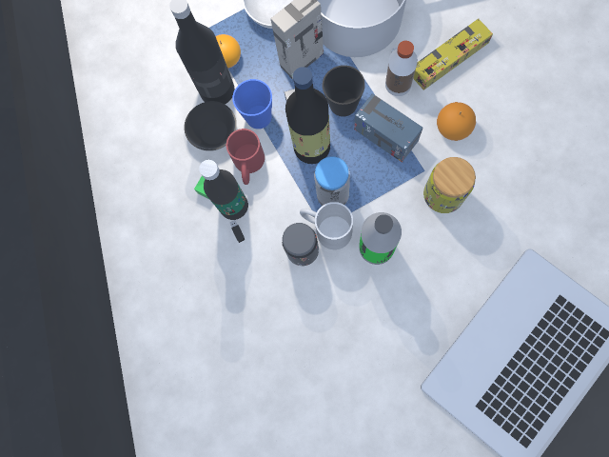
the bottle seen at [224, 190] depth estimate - 100.9cm
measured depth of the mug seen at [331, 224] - 114.2cm
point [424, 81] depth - 116.8cm
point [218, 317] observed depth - 112.0cm
